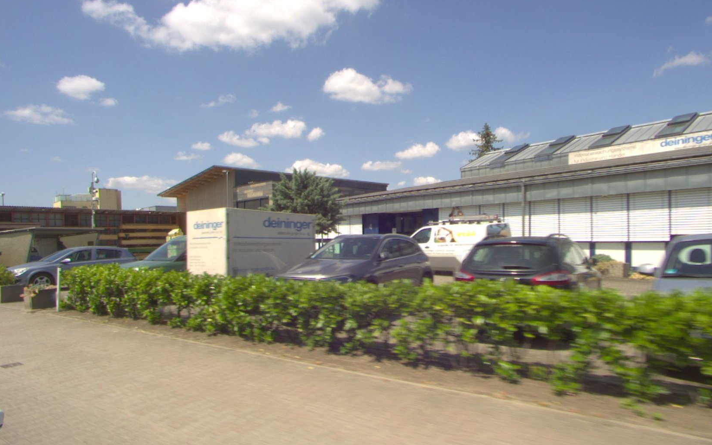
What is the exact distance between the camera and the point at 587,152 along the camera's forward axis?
21555mm

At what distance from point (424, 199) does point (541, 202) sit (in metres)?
5.57

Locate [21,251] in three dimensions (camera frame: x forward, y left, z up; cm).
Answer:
(1924, 1448, -125)

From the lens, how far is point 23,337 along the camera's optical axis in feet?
23.9

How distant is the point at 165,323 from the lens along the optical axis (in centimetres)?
798

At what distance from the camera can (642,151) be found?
19575mm

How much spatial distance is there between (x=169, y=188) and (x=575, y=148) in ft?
152

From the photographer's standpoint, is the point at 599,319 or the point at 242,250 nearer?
the point at 599,319

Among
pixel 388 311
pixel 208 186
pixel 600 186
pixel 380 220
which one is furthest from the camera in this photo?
pixel 208 186

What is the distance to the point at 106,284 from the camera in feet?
29.2

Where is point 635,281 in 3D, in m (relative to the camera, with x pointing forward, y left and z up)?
(12.04, -8.24, -1.67)

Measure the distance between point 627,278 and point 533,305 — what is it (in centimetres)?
1097

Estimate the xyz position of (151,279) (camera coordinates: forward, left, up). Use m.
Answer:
(7.91, 3.71, -1.00)

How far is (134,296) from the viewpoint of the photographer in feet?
26.6

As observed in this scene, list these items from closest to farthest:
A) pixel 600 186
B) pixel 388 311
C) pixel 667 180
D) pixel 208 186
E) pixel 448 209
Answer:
1. pixel 388 311
2. pixel 667 180
3. pixel 600 186
4. pixel 448 209
5. pixel 208 186

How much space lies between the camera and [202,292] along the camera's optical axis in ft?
23.4

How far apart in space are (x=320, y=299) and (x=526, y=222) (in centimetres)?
1261

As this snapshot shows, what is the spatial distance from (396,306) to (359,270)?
95.7 inches

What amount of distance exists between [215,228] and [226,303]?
2683mm

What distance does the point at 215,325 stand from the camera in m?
6.92

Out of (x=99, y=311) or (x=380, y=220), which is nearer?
(x=99, y=311)

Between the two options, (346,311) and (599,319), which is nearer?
(599,319)

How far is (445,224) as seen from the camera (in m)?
15.7
